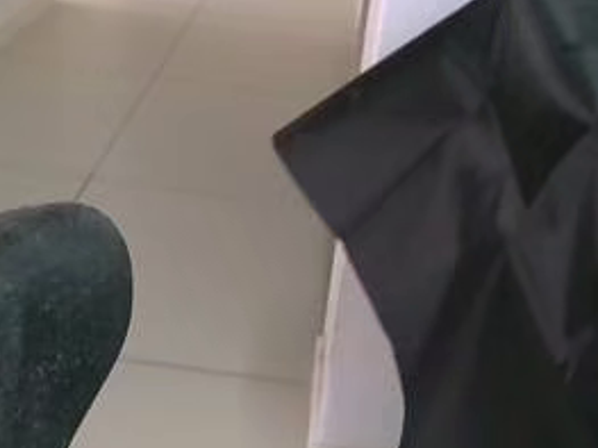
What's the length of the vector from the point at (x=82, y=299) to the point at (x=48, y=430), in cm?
The direct distance between the point at (x=82, y=299) and the point at (x=48, y=430) works out to 1.2 cm.
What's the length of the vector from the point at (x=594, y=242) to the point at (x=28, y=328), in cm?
The direct distance between the point at (x=594, y=242) and the point at (x=28, y=328) works out to 42.8 cm.
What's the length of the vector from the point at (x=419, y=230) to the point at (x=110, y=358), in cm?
The direct distance between the point at (x=419, y=230) and the point at (x=110, y=358) works out to 62.5 cm.
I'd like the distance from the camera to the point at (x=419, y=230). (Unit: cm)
The distance from the camera to the point at (x=419, y=230) is 71.1 cm.
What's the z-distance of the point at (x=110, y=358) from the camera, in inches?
The camera sees the point at (x=110, y=358) at a depth of 3.8 in.
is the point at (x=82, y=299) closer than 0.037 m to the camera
Nope
